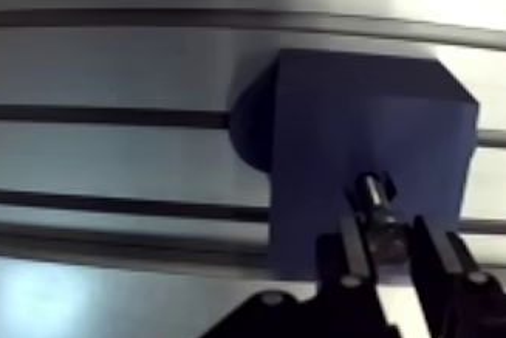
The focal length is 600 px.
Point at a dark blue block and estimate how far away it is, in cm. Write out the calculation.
Location: (365, 134)
Edge pixels: (267, 174), (476, 102)
Span in pixels = sqrt((476 - 267)^2 + (174 - 102)^2) = 221 px
Physical span ≈ 8.2 cm
Distance = focal length * physical span / span in pixels = 600 * 8.2 / 221 = 22.3 cm
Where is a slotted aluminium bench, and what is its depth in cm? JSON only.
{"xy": [17, 55], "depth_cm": 27.2}
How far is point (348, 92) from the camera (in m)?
0.212
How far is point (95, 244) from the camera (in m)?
0.318
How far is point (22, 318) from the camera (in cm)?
32.9
